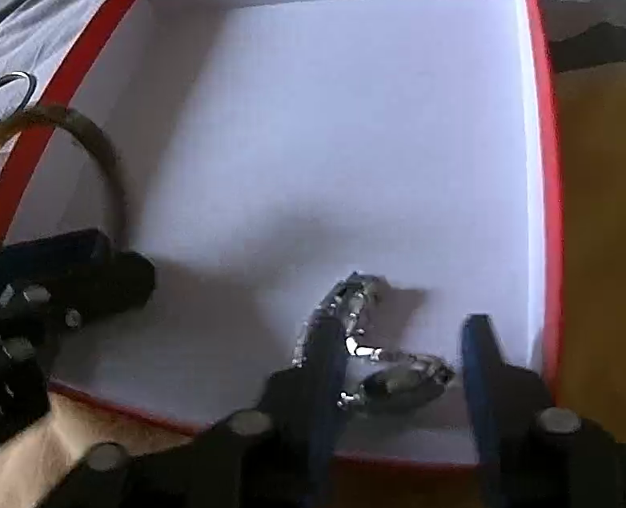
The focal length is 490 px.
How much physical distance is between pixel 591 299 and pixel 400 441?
0.069 meters

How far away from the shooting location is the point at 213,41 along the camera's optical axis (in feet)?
0.760

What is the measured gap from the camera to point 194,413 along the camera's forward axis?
0.489 ft

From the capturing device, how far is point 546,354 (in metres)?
0.104

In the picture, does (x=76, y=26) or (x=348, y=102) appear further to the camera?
(x=76, y=26)

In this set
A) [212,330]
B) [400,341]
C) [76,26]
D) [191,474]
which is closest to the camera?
[191,474]

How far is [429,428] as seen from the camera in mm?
126

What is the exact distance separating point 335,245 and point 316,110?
6.2 centimetres

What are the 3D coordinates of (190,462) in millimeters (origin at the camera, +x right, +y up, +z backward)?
(-22, -35, -77)

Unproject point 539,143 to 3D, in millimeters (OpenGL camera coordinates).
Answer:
(71, 34, -140)

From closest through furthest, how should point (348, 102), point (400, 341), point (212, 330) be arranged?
point (400, 341)
point (212, 330)
point (348, 102)

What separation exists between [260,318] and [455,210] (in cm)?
7.3

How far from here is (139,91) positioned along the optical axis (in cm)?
22.8

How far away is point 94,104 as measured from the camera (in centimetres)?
21.9

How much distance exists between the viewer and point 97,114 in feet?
0.721

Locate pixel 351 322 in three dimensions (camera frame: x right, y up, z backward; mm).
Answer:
(11, -20, -142)

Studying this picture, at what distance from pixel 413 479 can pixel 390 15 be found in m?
0.192

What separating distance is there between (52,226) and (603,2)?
10.75 inches

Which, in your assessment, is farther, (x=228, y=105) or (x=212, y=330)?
(x=228, y=105)

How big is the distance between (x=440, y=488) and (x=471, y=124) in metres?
0.126

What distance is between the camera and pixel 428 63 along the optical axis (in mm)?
189

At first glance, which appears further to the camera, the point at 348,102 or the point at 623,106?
the point at 348,102

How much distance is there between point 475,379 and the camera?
9.7cm
